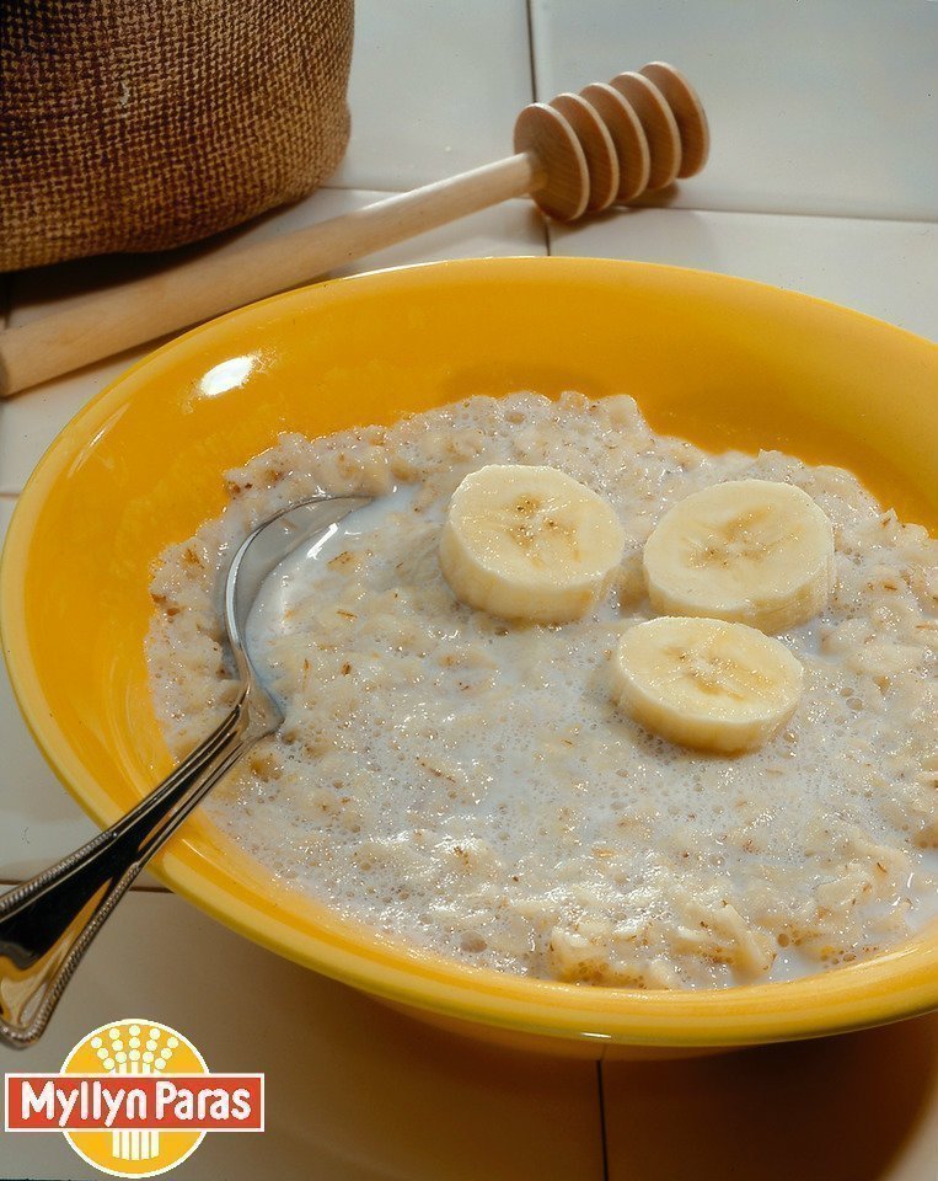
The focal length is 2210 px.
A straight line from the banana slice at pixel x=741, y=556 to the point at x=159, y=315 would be 14 cm long.
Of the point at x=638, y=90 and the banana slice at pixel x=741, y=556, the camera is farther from the point at x=638, y=90.
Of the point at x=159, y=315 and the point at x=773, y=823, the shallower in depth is the point at x=773, y=823.
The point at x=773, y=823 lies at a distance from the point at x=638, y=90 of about 22 cm.
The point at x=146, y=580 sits 36 cm from the camera.
